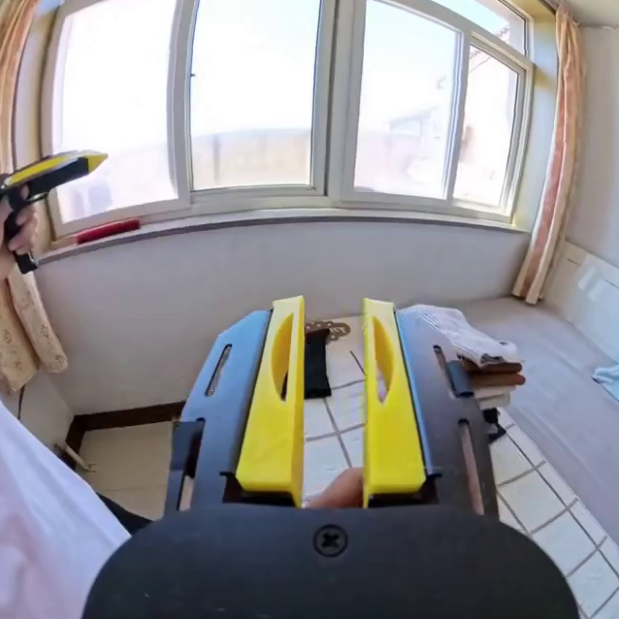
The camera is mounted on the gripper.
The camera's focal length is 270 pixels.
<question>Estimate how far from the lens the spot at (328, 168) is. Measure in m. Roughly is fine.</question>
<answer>Its depth is about 1.5 m.</answer>
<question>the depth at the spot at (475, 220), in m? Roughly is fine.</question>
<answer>Maybe 1.7 m.</answer>
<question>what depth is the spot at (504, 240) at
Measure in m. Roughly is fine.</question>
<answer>Roughly 1.8 m from the viewpoint.</answer>
